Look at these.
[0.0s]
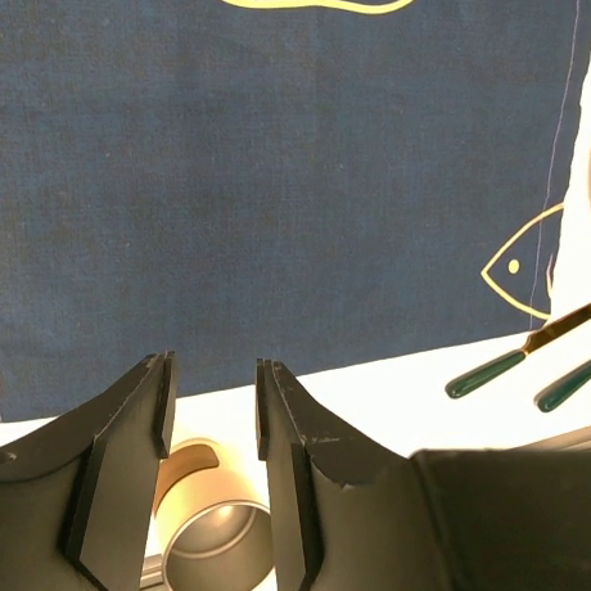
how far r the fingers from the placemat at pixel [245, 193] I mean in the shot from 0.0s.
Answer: 7.8 inches.
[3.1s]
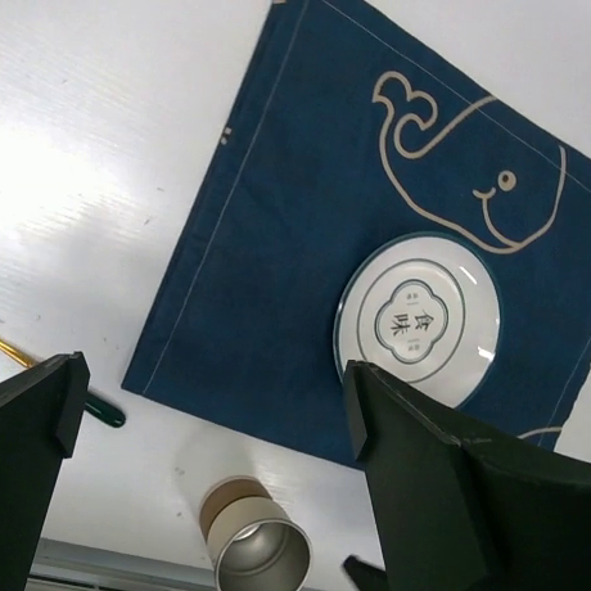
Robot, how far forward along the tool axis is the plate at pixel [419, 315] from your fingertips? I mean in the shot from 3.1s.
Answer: 8.5 inches.
